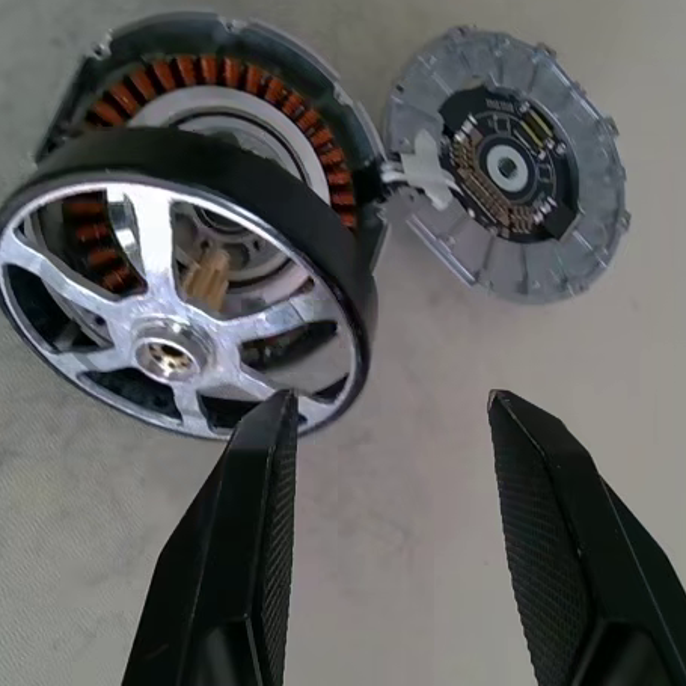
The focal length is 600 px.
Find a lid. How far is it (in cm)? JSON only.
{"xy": [507, 166], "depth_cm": 18.6}
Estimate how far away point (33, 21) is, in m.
0.150
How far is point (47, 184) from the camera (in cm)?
10.0
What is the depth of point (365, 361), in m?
0.120
